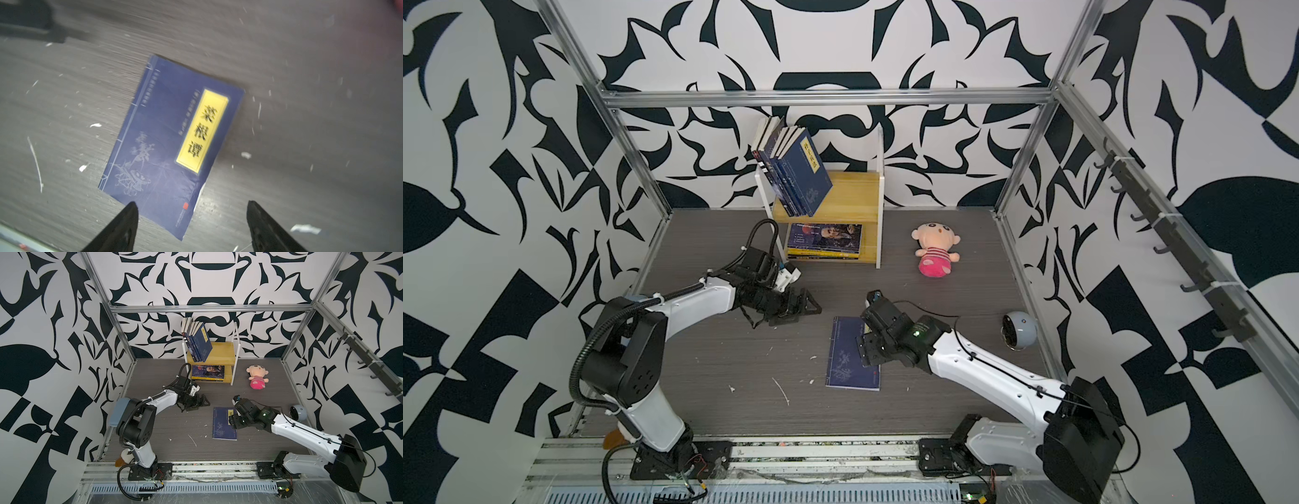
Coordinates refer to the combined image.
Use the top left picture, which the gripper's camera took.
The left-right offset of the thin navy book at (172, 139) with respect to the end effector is 2.4 cm to the left.
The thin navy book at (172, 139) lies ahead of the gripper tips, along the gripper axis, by 9.3 cm.
